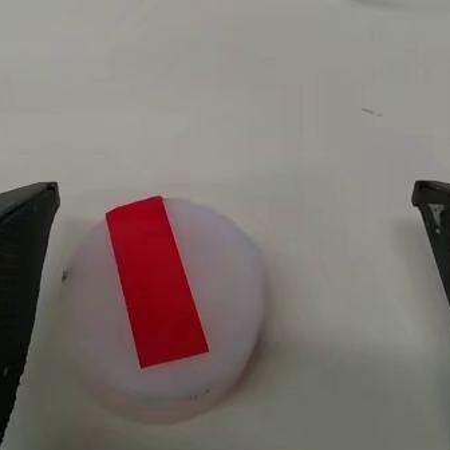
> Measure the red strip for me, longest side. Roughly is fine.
About 3cm
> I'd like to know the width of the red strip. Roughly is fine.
About 1cm
